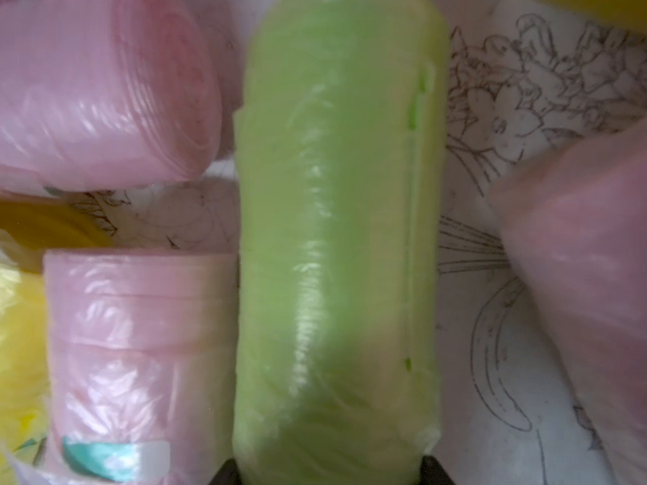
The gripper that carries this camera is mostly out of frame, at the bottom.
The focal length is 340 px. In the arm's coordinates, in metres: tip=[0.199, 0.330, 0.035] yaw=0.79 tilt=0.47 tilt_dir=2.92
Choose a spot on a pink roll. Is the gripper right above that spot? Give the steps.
Pink roll: at (140, 307)
Where the gripper would land: (331, 478)
Offset right in the image ≈ -0.046 m
Offset up in the image ≈ 0.045 m
Image right, in the arm's axes = (cos(yaw), sin(yaw)) = (cos(0.79), sin(0.79)) = (0.704, 0.710)
Image up, in the arm's axes = (-sin(yaw), cos(yaw)) = (-0.710, 0.704)
Move = offset right × image right + offset up × image up = -0.046 × (0.704, 0.710) + 0.045 × (-0.710, 0.704) = (-0.064, -0.001) m
Goal = tip + move = (0.199, 0.330) + (-0.064, -0.001) = (0.135, 0.329) m
Length of the move = √((-0.064)² + (-0.001)²) = 0.064 m
Lined up (within 0.02 m)? 0.064 ≥ 0.02, so no
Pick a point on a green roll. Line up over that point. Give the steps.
Green roll: at (342, 114)
Where the gripper would land: (331, 478)
Offset right in the image ≈ 0.007 m
Offset up in the image ≈ 0.084 m
Image right, in the arm's axes = (cos(yaw), sin(yaw)) = (cos(0.79), sin(0.79)) = (0.704, 0.710)
Image up, in the arm's axes = (-sin(yaw), cos(yaw)) = (-0.710, 0.704)
Move = offset right × image right + offset up × image up = 0.007 × (0.704, 0.710) + 0.084 × (-0.710, 0.704) = (-0.055, 0.064) m
Goal = tip + move = (0.199, 0.330) + (-0.055, 0.064) = (0.144, 0.394) m
Length of the move = √((-0.055)² + 0.064²) = 0.084 m
Lined up before moving (within 0.02 m)? 0.084 ≥ 0.02, so no
